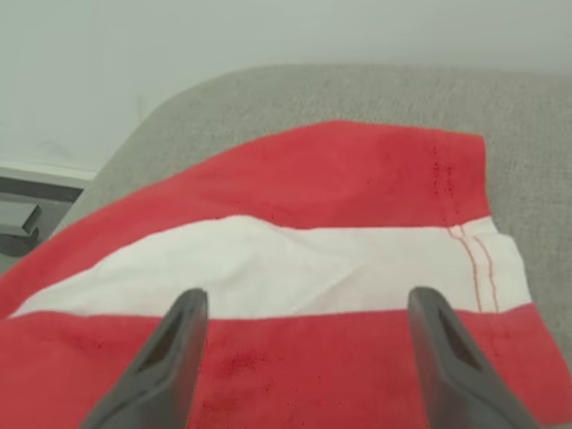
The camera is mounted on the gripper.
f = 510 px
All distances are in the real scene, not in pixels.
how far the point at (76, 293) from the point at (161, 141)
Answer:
Roughly 12.0 centimeters.
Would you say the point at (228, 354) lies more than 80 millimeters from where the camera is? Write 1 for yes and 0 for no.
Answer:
1
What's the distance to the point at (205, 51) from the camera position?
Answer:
The camera is 44.3 centimeters from the point at (205, 51).
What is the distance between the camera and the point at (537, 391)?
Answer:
It's about 13.7 centimeters away.
